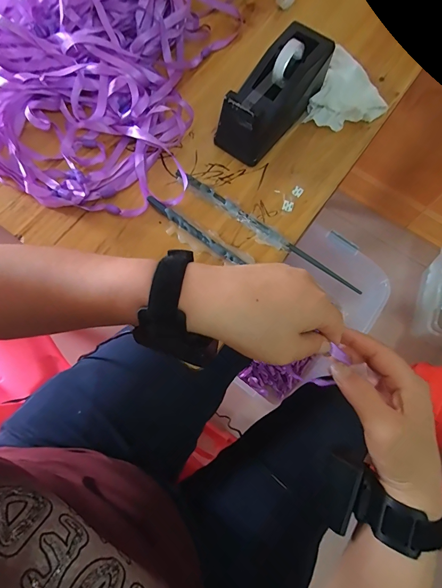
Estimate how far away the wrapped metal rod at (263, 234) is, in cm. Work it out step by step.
Opposite edges: (188, 181), (359, 294)
Real size ≈ 22.0 cm
Apparent size = √((359 − 188)² + (294 − 181)²) = 205 px
Focal length ≈ 340 px
Depth = focal length × real size ÷ apparent size = 340 × 22.0 ÷ 205 = 36.5 cm
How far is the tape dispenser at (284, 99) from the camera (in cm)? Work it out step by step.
Opposite edges: (326, 37), (223, 150)
Real size ≈ 17.3 cm
Apparent size = √((326 − 223)² + (150 − 37)²) = 153 px
Depth = focal length × real size ÷ apparent size = 340 × 17.3 ÷ 153 = 38.4 cm
